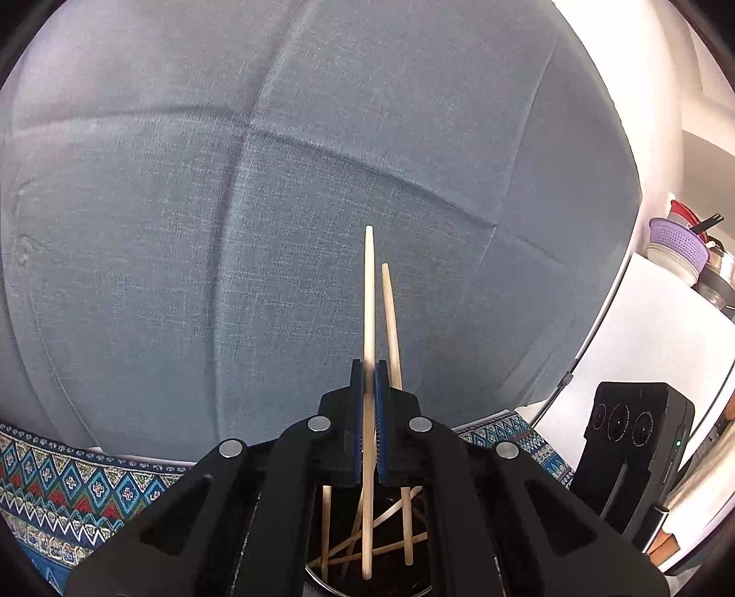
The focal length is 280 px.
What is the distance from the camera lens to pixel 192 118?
0.10m

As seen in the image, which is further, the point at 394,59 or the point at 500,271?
the point at 500,271

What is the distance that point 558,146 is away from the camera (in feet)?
0.73

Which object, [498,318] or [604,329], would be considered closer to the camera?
[498,318]

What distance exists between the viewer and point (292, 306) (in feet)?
0.60

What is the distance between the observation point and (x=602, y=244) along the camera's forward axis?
37.4 centimetres

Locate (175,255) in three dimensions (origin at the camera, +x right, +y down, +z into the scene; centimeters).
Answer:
(-10.9, -2.5, 13.4)

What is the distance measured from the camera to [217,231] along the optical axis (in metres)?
0.14

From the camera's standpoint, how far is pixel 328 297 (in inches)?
7.52

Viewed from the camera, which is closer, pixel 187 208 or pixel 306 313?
pixel 187 208

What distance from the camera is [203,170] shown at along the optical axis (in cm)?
12.0

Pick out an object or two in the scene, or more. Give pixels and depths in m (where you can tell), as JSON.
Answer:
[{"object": "blue-grey fabric backdrop", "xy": [230, 207], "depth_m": 0.137}, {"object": "metal holder", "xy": [322, 586]}]

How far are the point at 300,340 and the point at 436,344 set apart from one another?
0.444 ft

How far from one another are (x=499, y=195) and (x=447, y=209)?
6.1 centimetres

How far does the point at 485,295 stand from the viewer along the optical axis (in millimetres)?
265

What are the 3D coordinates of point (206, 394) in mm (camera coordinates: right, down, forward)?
(-125, 74, 186)

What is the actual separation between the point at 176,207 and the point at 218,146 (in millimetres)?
40

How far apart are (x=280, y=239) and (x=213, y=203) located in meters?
0.04
